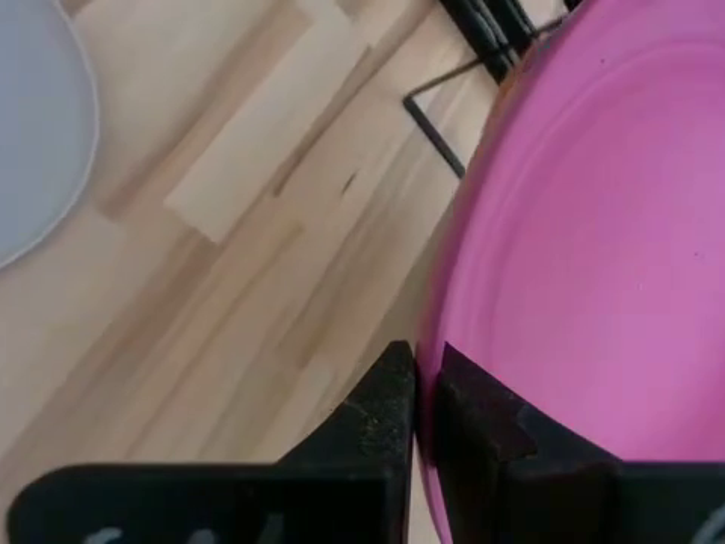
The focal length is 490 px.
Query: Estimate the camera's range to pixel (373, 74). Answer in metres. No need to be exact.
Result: 0.39 metres
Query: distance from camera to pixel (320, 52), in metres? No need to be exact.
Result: 0.36 metres
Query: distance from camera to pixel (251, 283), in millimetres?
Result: 318 millimetres
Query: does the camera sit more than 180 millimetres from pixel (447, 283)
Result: no
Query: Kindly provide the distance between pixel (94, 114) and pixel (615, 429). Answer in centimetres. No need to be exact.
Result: 29 centimetres
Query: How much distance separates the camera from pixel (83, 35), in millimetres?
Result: 266 millimetres
